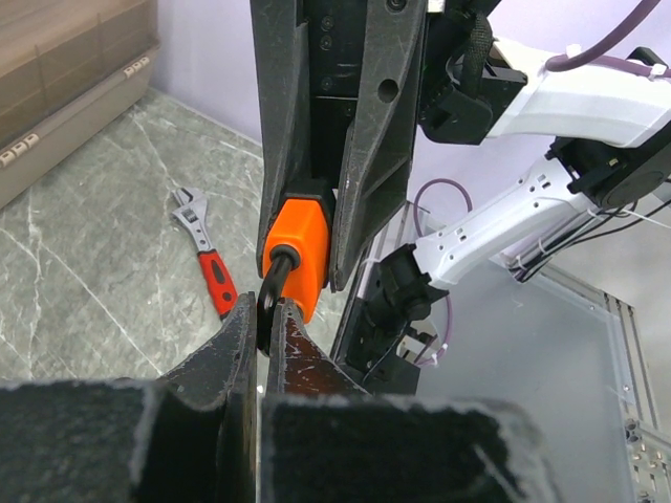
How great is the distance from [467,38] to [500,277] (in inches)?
26.86

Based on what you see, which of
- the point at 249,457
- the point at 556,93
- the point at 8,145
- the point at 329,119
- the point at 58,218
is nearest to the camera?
the point at 249,457

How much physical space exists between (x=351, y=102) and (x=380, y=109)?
3.7cm

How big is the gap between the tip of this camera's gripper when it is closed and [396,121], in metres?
0.10

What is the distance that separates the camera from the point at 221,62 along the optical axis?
2.579ft

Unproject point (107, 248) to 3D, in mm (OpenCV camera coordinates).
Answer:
(-310, -4, 587)

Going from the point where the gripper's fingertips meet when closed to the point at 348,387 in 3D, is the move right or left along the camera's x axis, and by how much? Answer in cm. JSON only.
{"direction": "right", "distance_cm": 2.3}

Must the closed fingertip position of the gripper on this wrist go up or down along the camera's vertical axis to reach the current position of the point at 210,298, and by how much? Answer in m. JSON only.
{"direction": "down", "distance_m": 0.046}

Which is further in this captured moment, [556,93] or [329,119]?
[556,93]

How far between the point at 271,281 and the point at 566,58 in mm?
323

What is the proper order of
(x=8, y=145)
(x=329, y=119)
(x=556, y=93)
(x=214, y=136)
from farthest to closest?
(x=214, y=136)
(x=8, y=145)
(x=556, y=93)
(x=329, y=119)

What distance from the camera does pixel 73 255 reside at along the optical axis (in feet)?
1.84

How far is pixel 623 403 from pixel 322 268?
863mm

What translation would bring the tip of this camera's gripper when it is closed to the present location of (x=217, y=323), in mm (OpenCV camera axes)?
(-137, 77, 443)

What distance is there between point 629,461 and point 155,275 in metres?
0.79

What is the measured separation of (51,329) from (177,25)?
1.806 ft

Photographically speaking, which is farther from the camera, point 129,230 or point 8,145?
point 129,230

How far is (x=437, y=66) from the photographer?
292 millimetres

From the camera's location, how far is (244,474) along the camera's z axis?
2.49 inches

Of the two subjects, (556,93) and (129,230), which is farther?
(129,230)

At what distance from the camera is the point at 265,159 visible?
18.8cm

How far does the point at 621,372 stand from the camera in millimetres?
875

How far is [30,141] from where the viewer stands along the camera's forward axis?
502 millimetres

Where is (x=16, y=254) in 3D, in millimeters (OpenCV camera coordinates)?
(-402, 3, 530)

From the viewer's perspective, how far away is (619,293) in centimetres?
104.3

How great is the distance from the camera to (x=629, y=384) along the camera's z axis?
2.842 ft

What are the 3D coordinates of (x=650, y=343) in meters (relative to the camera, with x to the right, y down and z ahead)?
(0.734, 0.215, 1.126)
